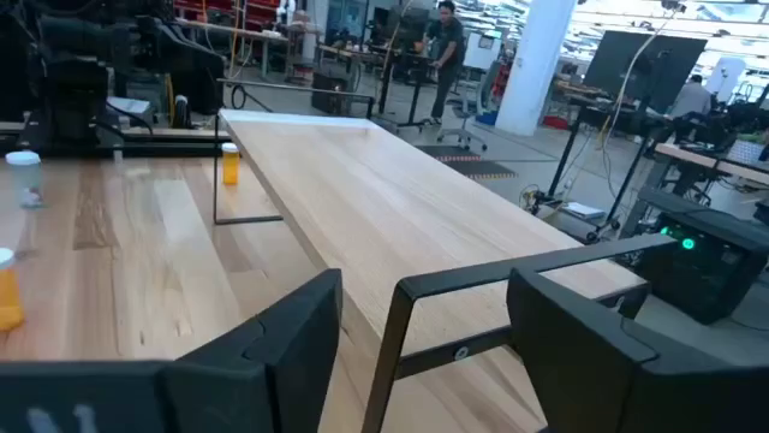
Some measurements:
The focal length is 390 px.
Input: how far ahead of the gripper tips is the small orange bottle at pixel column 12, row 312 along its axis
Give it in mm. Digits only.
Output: 157
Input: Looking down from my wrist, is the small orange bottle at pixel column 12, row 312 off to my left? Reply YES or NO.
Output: YES.
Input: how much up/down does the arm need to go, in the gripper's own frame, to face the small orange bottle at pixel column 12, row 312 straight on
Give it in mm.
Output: 119 down
